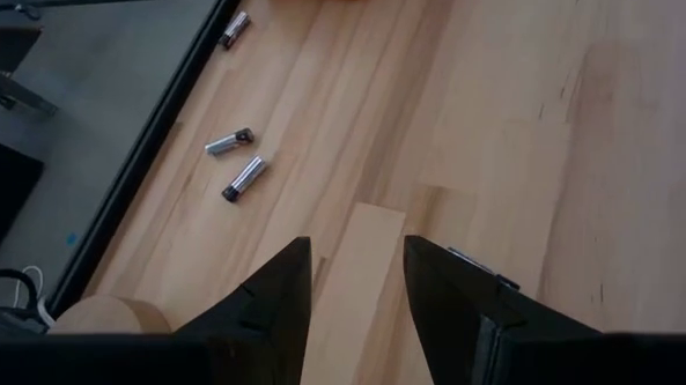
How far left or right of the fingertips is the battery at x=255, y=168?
Left: 0.069 m

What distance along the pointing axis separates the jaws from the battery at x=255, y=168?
0.234 m

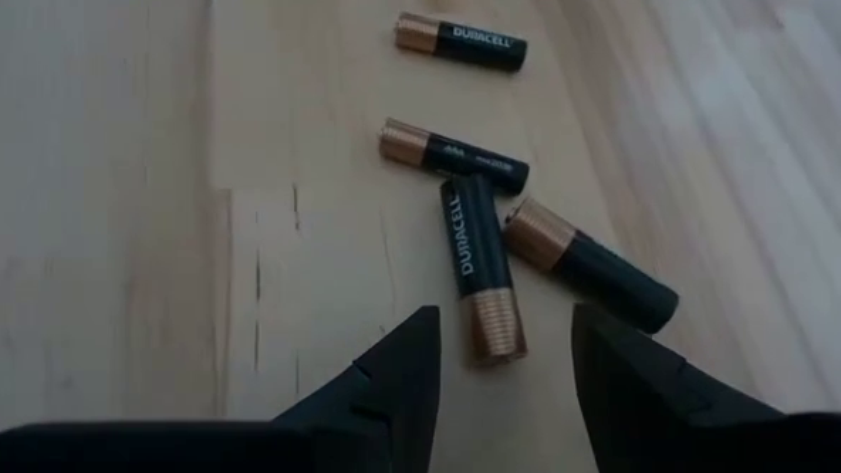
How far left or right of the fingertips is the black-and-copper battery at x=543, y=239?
Right: 0.014 m

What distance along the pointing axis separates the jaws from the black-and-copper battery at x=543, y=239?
0.017 m

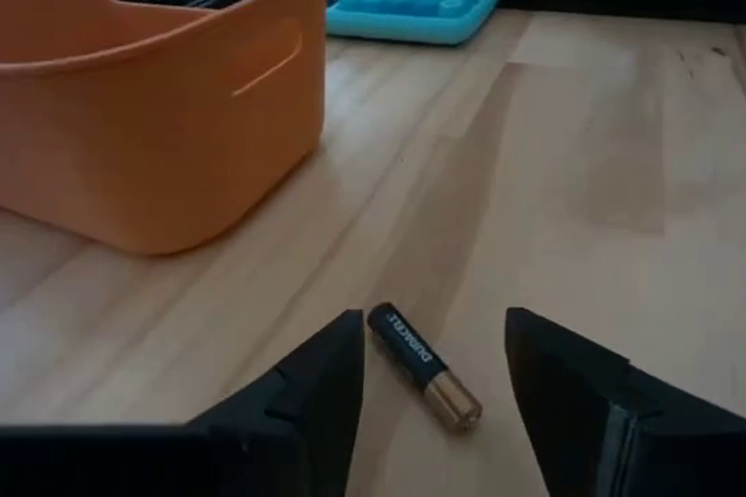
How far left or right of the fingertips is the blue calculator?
Right: 0.018 m

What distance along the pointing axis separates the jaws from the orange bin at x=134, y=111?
0.031 m

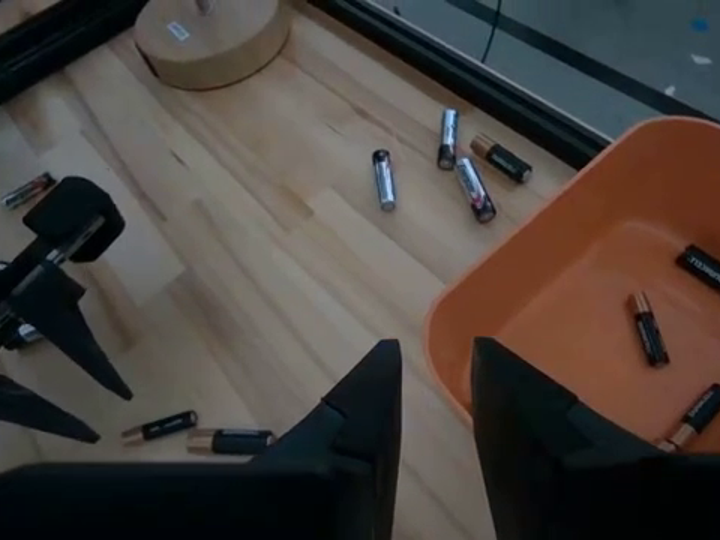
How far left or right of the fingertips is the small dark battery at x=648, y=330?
Right: 0.143 m

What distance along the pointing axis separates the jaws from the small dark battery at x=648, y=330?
0.150 m

